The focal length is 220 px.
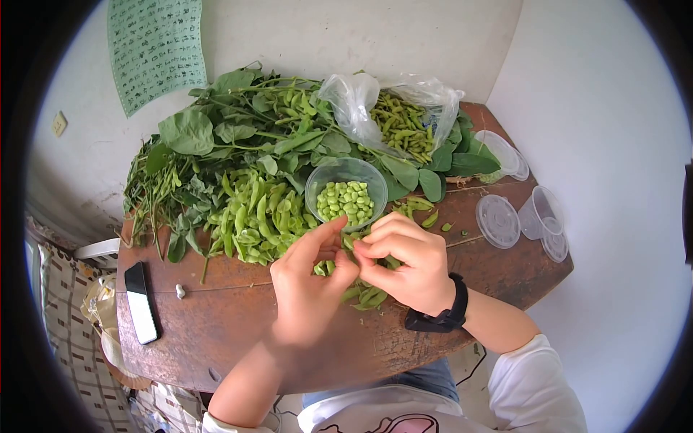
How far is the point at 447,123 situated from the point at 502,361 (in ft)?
1.483

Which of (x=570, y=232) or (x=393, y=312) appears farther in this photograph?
(x=570, y=232)

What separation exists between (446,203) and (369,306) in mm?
236

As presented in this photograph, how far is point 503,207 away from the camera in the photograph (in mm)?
405

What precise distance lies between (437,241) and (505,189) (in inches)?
13.96

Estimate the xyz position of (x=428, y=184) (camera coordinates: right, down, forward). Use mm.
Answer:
(117, -55, 377)

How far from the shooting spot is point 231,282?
0.958 ft

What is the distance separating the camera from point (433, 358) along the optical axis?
0.281 meters

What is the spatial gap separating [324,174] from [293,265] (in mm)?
228

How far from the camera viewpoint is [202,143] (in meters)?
0.266

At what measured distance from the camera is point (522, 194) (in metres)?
0.435

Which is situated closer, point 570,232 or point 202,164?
point 202,164

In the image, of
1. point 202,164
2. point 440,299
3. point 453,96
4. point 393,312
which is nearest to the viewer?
point 440,299

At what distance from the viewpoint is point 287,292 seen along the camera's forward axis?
7.27 inches

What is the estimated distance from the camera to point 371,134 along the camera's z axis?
33.0cm

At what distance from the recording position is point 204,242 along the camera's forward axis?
1.016 ft

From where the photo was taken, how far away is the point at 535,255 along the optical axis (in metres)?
0.372

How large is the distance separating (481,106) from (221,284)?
0.832 m

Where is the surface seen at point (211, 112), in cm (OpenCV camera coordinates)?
(-24.3, -16.6, 26.7)

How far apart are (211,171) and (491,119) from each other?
0.767 meters

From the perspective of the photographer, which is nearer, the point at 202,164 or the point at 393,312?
the point at 393,312

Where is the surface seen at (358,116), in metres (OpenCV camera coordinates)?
(-0.005, -0.143, 0.298)

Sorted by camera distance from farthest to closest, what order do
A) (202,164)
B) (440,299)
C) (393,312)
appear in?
(202,164)
(393,312)
(440,299)
